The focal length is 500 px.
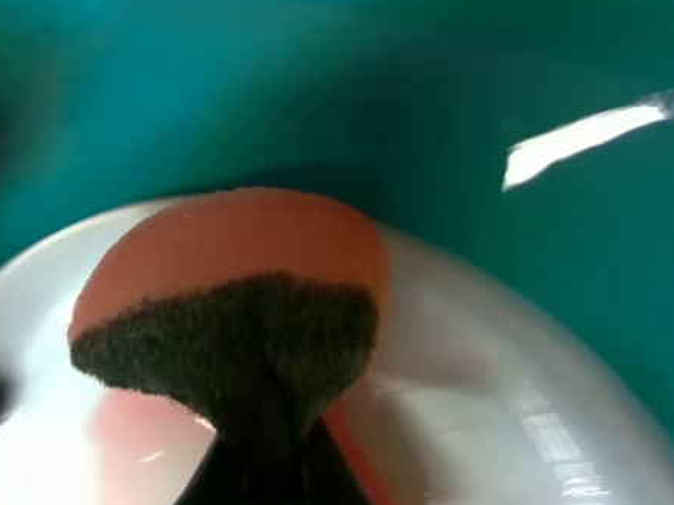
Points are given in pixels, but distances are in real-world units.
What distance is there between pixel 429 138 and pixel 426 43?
0.02 m

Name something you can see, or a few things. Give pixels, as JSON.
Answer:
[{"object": "sponge", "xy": [233, 300]}]

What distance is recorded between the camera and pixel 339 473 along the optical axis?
0.227ft

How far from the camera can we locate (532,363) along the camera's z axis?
4.13 inches

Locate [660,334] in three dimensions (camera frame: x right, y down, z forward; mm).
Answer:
(64, 16, 108)

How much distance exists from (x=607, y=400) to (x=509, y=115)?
59mm

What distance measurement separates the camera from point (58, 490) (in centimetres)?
12.9

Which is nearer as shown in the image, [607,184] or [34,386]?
[607,184]

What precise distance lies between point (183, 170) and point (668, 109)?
4.00 inches

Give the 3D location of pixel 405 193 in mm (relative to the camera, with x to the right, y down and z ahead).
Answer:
(14, -13, 111)

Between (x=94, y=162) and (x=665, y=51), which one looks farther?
(x=94, y=162)

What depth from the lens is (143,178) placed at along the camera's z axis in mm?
122

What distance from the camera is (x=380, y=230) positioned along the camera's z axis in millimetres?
111

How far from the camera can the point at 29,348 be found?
12.2cm

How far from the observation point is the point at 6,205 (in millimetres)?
131

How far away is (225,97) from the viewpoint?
0.377 feet

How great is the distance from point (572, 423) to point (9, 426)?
144 millimetres

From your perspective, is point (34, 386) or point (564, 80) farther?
point (34, 386)
